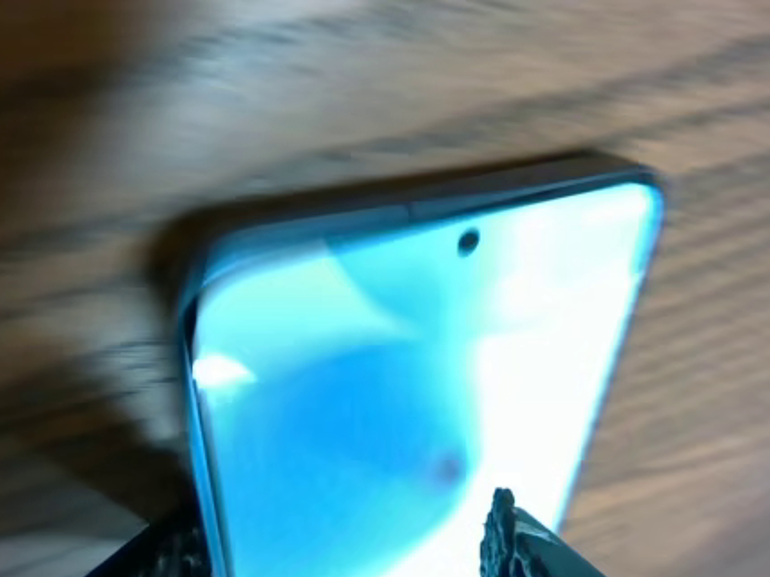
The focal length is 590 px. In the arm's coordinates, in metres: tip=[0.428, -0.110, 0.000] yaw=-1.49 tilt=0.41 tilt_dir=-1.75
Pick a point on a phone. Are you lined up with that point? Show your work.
Phone: at (405, 317)
Where the gripper would land: (335, 507)
Gap right in the image ≈ 0.010 m
Gap up in the image ≈ 0.037 m
Image right, in the arm's axes = (cos(yaw), sin(yaw)) = (cos(-1.49), sin(-1.49)) = (0.081, -0.997)
Image up, in the arm's axes = (-sin(yaw), cos(yaw)) = (0.997, 0.081)
Move = gap right * image right + gap up * image up = 0.010 * (0.081, -0.997) + 0.037 * (0.997, 0.081) = (0.038, -0.007) m
Target = tip + move = (0.428, -0.110) + (0.038, -0.007) = (0.466, -0.117) m
Length of the move = sqrt(0.038^2 + (-0.007)^2) = 0.039 m
Lined up (within 0.02 m)? 0.039 >= 0.02, so no
